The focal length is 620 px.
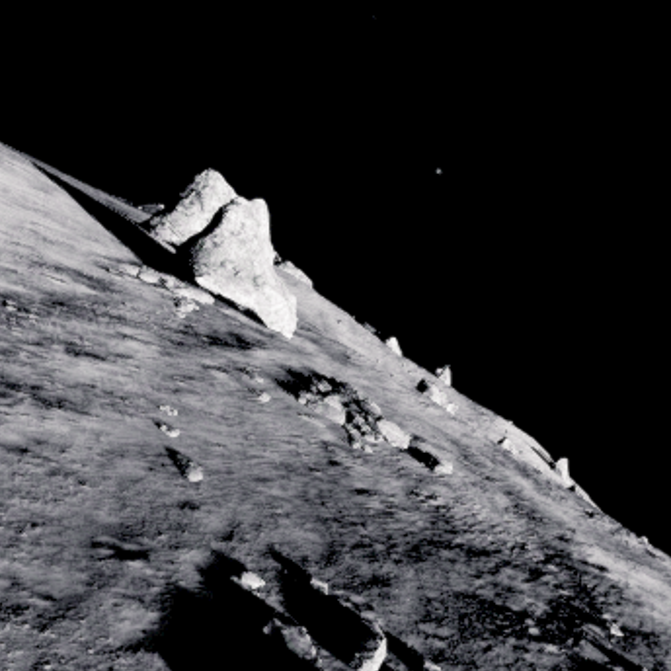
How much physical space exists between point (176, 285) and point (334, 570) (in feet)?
61.1

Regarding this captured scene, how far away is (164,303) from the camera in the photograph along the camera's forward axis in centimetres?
2597

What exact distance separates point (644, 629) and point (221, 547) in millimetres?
12934

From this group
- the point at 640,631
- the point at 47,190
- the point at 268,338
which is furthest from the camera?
the point at 47,190

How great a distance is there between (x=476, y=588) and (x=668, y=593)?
12918 millimetres

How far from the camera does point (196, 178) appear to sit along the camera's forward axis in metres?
42.9

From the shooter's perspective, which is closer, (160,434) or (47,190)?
(160,434)

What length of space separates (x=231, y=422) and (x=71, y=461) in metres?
6.28

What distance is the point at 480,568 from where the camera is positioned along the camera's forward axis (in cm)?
1664

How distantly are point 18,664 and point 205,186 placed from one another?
38557 millimetres

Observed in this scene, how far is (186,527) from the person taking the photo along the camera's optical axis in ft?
38.9

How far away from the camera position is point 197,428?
1649cm

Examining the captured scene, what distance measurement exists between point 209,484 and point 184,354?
8.51m

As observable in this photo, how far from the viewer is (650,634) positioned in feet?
59.9

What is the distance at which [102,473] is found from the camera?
12.3 m

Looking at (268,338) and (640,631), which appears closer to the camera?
(640,631)

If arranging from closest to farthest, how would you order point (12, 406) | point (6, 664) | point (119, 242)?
point (6, 664) < point (12, 406) < point (119, 242)

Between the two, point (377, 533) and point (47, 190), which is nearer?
point (377, 533)

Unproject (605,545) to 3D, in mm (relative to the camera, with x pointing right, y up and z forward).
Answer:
(10891, -8357, 27628)

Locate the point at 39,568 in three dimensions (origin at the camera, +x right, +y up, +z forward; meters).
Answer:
(-4.17, -3.22, 8.92)

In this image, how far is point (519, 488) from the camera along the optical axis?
29.1 meters

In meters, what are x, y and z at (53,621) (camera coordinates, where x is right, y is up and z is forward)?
(-3.60, -3.57, 8.15)

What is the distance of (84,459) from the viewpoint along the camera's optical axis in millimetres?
12386
